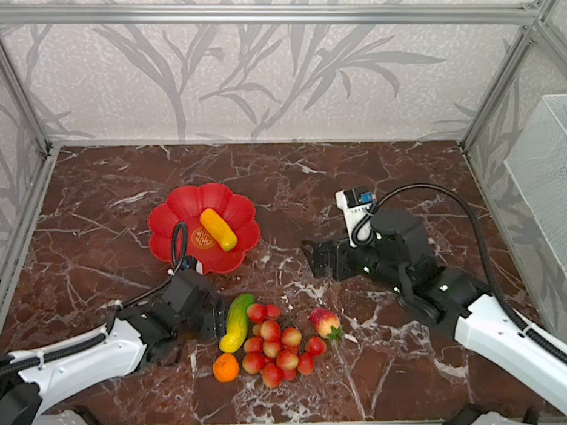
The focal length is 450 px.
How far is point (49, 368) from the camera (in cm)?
48.1
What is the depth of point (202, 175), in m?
1.172
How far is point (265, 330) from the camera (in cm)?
80.9
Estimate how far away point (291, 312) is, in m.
0.931
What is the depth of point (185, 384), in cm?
83.9
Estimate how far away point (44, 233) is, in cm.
105.3
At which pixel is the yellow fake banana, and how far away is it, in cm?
(209, 218), 103.4 cm
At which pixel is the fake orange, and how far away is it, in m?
(225, 367), 0.816 m
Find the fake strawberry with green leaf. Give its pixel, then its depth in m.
(326, 323), 0.870 m
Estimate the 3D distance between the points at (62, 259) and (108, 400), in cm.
33.4
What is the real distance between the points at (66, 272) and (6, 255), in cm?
19.3
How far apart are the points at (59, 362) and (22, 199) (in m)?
0.790
